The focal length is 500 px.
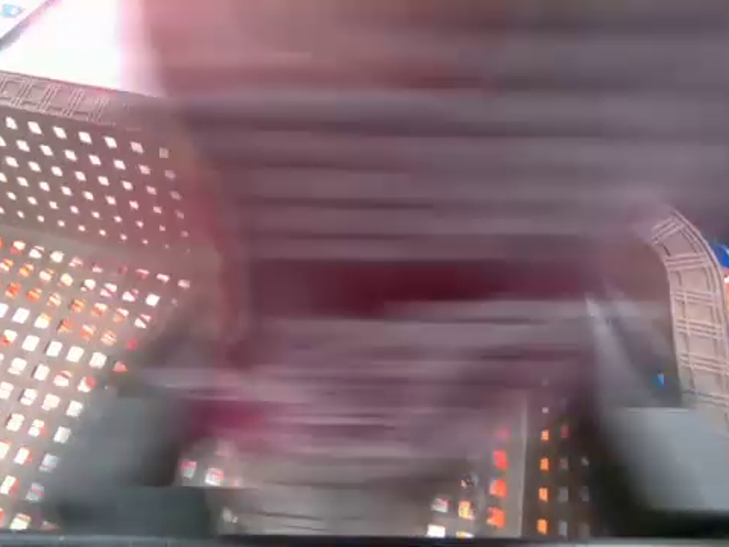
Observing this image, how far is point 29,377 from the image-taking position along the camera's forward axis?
0.700 ft

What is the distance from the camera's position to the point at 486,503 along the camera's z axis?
19.6 cm

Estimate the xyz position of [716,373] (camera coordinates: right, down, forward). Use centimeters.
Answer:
(10.1, 2.9, 14.7)

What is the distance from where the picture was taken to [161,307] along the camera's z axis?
0.23 metres

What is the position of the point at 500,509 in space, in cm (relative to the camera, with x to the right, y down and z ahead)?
(5.3, 9.3, 19.6)

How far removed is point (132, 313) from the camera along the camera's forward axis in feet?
0.76

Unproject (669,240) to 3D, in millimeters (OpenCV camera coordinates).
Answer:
(102, -11, 171)

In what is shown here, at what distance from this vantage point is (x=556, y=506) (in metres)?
0.18

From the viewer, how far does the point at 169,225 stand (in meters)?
0.23

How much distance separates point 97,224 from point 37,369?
7.3 cm

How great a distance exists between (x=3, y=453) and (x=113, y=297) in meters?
0.08

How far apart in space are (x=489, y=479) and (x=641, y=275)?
0.10 m

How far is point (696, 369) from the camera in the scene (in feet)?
0.49

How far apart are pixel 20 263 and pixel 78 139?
0.09 m

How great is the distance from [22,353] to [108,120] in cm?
11.8

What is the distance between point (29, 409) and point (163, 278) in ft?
0.27

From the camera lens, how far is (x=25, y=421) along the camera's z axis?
0.675 ft

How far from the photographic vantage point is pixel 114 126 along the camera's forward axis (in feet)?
0.61
